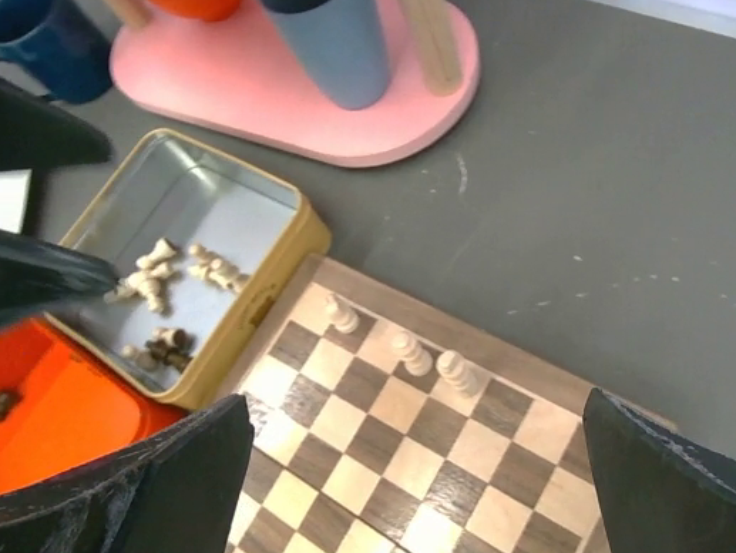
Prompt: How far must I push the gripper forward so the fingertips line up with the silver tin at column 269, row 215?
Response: Approximately 30.3 cm.

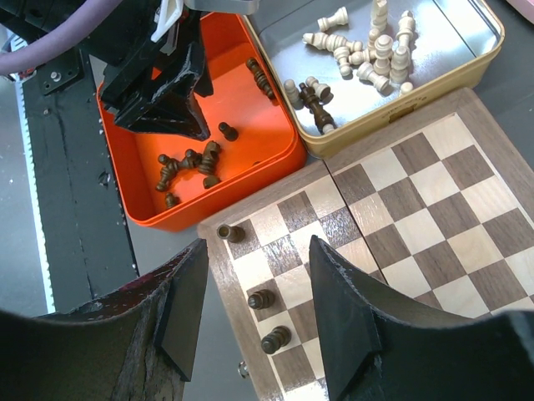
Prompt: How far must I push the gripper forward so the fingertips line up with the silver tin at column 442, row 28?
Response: Approximately 26.1 cm.

